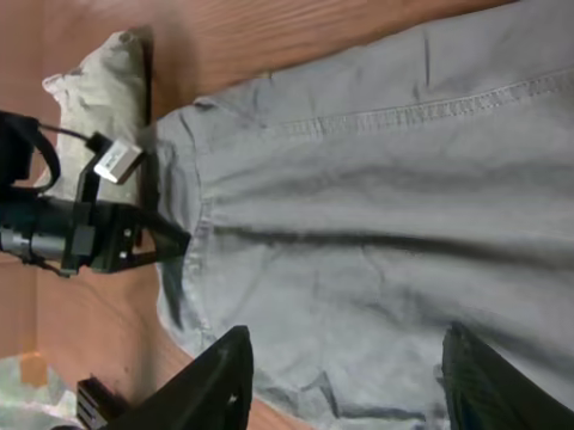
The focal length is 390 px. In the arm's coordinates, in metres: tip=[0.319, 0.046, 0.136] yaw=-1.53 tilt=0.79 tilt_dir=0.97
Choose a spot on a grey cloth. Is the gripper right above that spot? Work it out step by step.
Grey cloth: at (465, 174)
Spot straight below the gripper: (517, 281)
Offset right in the image: about -0.029 m
Offset up in the image: about 0.060 m
Image right, in the arm's axes = (cos(yaw), sin(yaw)) = (cos(-1.53), sin(-1.53)) = (0.041, -0.999)
Image up, in the arm's axes = (-sin(yaw), cos(yaw)) = (0.999, 0.041)
Move = offset right * image right + offset up * image up = -0.029 * (0.041, -0.999) + 0.060 * (0.999, 0.041) = (0.059, 0.031) m
New position = tip + move = (0.319, 0.046) + (0.059, 0.031) = (0.378, 0.077) m
Distance to move = sqrt(0.059^2 + 0.031^2) = 0.067 m
Lined up (within 0.02 m)? 0.067 >= 0.02, so no
